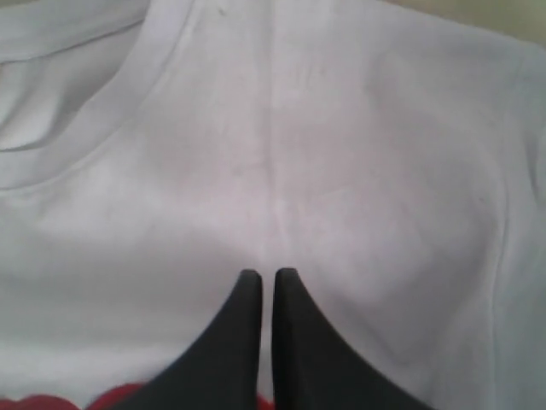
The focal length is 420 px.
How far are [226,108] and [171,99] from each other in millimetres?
26

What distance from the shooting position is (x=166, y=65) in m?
0.193

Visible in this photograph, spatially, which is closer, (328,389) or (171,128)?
(328,389)

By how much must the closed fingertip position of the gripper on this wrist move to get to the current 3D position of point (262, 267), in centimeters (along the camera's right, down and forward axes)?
(-0.3, 0.1, 5.1)

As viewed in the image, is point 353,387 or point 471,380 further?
point 471,380

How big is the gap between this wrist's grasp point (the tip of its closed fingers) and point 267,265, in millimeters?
51

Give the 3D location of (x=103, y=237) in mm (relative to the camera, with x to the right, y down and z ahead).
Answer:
(-72, 21, 180)

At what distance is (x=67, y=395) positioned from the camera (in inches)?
6.63

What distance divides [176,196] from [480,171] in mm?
126

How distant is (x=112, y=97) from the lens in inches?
7.27

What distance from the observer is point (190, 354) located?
7.5cm

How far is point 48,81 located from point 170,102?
5.2 centimetres

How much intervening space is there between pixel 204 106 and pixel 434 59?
102 millimetres

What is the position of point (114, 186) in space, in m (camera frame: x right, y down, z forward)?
(-0.068, 0.000, 0.183)

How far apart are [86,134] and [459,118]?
15.7 centimetres

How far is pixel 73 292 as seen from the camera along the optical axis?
176 mm

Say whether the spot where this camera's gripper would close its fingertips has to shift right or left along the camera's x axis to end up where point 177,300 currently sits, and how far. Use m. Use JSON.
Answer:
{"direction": "left", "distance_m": 0.038}

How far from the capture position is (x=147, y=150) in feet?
0.612

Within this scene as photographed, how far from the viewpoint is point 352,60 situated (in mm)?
186

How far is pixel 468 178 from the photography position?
17.1cm

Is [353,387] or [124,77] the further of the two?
[124,77]

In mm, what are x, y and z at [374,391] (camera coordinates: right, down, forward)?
(16, 31, 64)

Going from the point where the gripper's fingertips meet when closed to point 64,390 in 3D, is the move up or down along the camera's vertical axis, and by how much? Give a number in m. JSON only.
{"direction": "down", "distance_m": 0.049}

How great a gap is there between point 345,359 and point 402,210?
10.7 cm

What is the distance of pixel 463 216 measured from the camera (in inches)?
6.61
